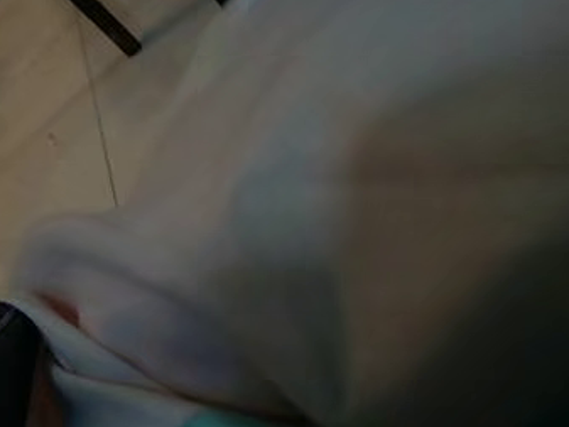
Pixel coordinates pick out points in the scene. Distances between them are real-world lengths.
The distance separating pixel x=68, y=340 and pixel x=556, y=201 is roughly 7 cm.
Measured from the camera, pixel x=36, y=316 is 10 cm away.
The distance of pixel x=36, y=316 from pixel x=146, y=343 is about 2 cm.
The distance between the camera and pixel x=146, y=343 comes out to 9 cm.
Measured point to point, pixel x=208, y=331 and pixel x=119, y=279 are 2 cm apart.
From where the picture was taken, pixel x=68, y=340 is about 9 cm away.
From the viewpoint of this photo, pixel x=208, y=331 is 8 cm away.
